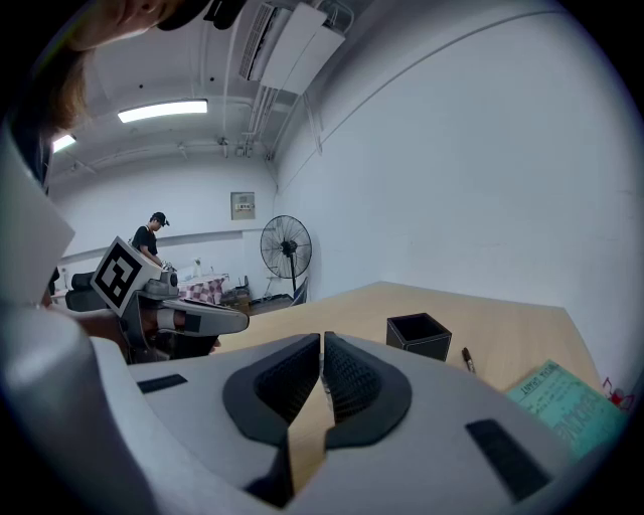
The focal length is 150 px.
Q1. What depth would a depth sensor at the camera report for the spot at (350, 225) in m?
A1. 1.19

Q2. Is the spot at (321, 187) or the holder located at (420, 335) the nearer one?
A2. holder located at (420, 335)

Q3. Next: the spot at (389, 265) or the spot at (254, 292), which is closer to the camera?
A3. spot at (389, 265)

Q4. Let me know the depth of the spot at (378, 150). I need it in m.
A4. 0.84

Q5. Distance between the spot at (334, 238) and the holder located at (420, 335) please
I need it in m.
A5. 1.17

Q6. Could you work out the distance between the spot at (321, 187) and the spot at (272, 305) in m?
A6. 2.10

Q7. Quick one: the spot at (334, 238) nearer the lens than the spot at (272, 305)? Reply YES or NO.
A7. YES.

